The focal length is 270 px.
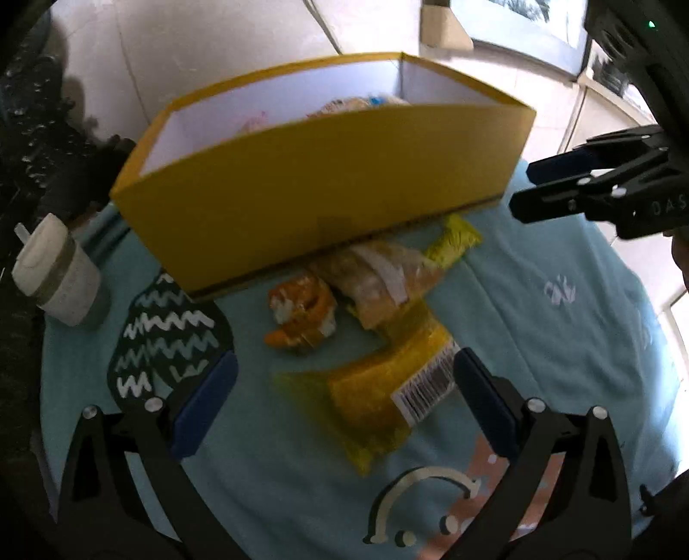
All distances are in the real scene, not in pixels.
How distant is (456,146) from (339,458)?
0.737 feet

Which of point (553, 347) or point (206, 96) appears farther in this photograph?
point (206, 96)

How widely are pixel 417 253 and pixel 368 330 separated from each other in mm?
63

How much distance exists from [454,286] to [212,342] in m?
0.194

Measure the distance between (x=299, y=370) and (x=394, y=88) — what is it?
38.2 cm

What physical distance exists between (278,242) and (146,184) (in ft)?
0.323

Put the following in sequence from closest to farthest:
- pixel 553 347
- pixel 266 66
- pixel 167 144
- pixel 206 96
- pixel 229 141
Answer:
pixel 229 141 → pixel 553 347 → pixel 167 144 → pixel 206 96 → pixel 266 66

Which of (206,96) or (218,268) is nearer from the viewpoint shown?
(218,268)

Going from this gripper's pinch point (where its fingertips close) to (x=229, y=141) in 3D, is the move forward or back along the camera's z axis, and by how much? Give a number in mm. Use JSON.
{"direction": "back", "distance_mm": 19}

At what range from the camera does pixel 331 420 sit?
14.4cm

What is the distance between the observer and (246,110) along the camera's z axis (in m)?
0.275

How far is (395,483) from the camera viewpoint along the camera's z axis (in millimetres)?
121

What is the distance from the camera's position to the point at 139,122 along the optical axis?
0.866 feet

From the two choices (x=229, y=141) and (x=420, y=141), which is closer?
(x=229, y=141)

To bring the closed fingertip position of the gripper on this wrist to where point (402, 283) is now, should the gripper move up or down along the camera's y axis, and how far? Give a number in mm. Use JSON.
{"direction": "up", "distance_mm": 30}

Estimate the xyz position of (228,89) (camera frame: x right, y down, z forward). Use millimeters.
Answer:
(-140, -226, 243)

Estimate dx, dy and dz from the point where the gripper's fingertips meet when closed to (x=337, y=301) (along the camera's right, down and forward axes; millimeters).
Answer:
(-4, -15, 62)

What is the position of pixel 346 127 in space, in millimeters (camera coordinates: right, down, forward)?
(1, -80, 129)

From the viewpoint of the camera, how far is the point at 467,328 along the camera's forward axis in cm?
17.8

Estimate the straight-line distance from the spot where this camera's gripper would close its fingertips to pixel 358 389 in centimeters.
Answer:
2.5

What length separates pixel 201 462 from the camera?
126 mm

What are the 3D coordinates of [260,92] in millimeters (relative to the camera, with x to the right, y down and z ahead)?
(-104, -227, 263)

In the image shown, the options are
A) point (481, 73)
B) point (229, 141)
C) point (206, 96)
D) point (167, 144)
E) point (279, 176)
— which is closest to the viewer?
point (229, 141)

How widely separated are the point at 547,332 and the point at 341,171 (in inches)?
7.99

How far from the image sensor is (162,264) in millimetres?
151

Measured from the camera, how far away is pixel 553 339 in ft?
0.539

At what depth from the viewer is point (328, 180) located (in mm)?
154
